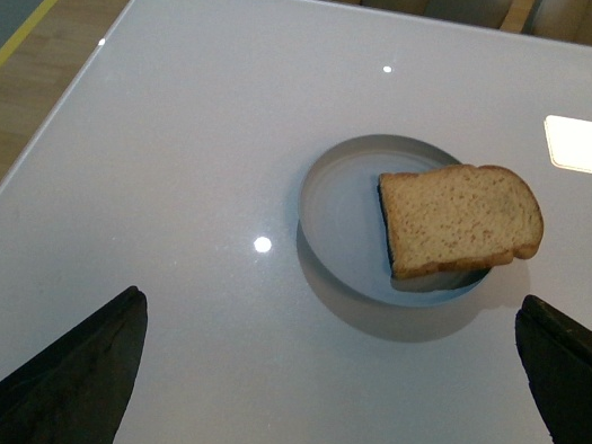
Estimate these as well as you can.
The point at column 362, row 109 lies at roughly 0.57 m from the camera.
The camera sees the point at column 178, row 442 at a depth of 0.34 m.
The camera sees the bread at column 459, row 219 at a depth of 0.43 m.
